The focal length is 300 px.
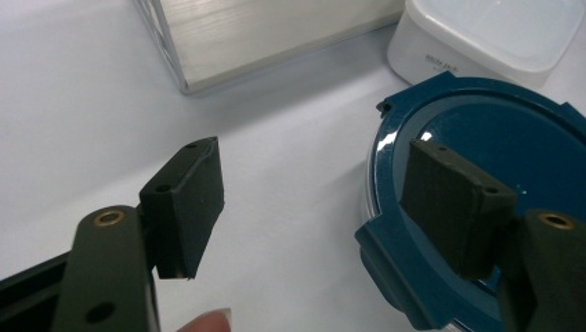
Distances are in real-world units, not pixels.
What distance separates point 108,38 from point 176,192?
0.247 meters

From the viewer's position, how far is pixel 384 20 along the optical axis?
285mm

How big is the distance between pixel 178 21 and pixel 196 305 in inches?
8.60

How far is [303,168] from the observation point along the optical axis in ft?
0.711

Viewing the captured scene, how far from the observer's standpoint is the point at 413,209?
0.329 ft

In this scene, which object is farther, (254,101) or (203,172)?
(254,101)

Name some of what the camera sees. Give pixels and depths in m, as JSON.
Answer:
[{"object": "blue lid", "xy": [499, 132], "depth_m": 0.172}]

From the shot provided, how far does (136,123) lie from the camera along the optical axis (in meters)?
0.217

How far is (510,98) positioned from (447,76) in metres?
0.040

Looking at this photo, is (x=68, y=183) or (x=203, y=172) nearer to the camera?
(x=203, y=172)

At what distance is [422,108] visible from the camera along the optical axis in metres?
0.168

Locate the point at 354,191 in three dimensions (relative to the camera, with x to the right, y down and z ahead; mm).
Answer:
(43, 18, 212)

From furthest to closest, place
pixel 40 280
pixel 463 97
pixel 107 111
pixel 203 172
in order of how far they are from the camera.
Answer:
pixel 107 111, pixel 463 97, pixel 203 172, pixel 40 280

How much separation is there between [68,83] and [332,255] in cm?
23.2

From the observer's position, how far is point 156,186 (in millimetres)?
76

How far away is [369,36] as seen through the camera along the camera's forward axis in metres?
0.286

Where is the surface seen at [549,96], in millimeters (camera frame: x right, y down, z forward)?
(237, -65, 276)

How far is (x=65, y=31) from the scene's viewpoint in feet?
0.816
